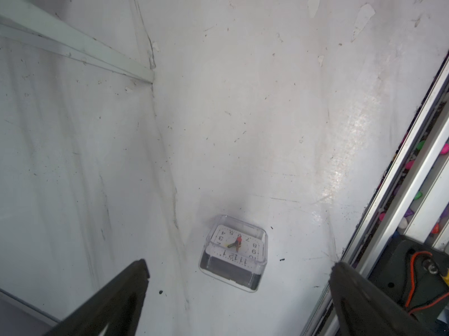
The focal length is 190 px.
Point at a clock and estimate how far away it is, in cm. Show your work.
Position in the image: (233, 256)
Endpoints: (206, 241), (266, 264)
Size in pixels = √((266 − 206)² + (264 − 241)²) = 64 px
Real size ≈ 5.9 cm
Distance from the camera = focal length × real size ÷ size in pixels = 190 × 5.9 ÷ 64 = 17.5 cm
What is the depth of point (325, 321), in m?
0.244
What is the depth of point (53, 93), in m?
0.232
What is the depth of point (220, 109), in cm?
20.6
